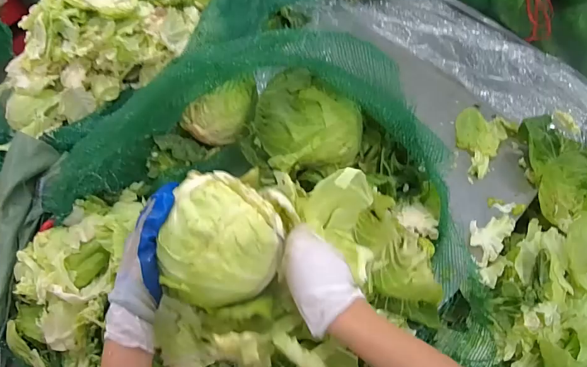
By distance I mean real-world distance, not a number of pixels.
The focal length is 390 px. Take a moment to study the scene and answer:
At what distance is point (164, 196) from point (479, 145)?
0.539 m

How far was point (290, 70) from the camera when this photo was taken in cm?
56.4

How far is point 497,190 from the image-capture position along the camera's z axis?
60.3cm

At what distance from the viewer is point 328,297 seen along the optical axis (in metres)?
0.381

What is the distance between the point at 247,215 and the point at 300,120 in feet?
0.608

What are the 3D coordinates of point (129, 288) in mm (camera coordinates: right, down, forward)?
(-172, 113, 375)

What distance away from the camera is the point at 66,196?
0.562 m

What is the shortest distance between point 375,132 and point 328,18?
0.381 meters

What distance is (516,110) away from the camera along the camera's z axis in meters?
0.665

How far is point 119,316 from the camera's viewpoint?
0.354 meters

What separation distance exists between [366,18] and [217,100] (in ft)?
1.588

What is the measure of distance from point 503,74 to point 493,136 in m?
0.178

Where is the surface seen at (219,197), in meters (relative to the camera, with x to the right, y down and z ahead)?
(-0.076, 0.015, 0.396)

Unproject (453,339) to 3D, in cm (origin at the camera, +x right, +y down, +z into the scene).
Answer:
(23.6, 22.2, 49.5)

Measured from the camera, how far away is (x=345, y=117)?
1.792ft

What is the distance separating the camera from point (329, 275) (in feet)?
1.339

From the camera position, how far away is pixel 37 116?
0.739m

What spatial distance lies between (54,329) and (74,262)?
11.3 centimetres
